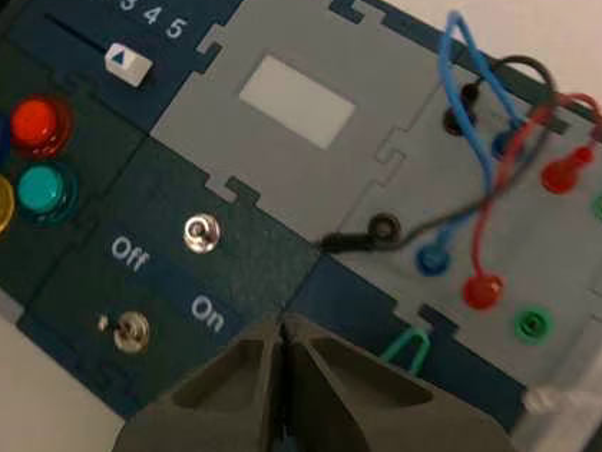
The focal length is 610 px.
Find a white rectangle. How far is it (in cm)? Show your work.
Position in the image: (295, 102)
Endpoints: (252, 75), (341, 129)
Span in the image = sqrt((341 - 252)^2 + (129 - 75)^2) = 104 px
Physical span ≈ 4.9 cm
Depth = focal length * physical span / span in the image = 610 * 4.9 / 104 = 28.7 cm
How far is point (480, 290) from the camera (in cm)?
23.5
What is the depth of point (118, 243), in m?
0.278
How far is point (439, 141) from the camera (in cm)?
25.6
